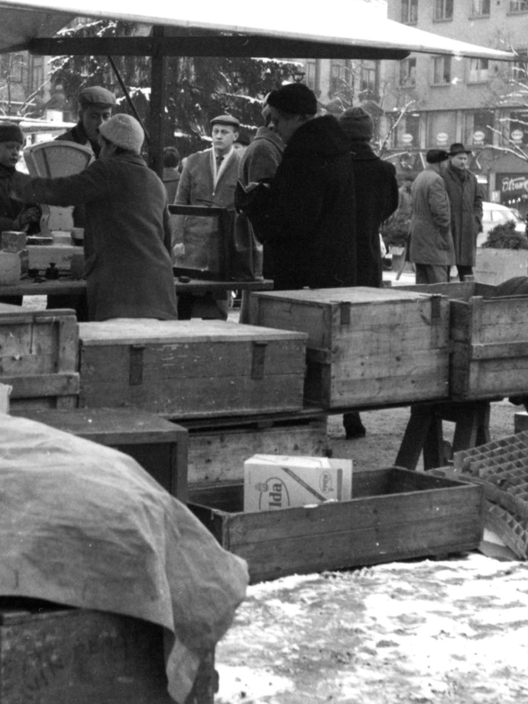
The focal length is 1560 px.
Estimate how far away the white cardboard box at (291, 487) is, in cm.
569.9
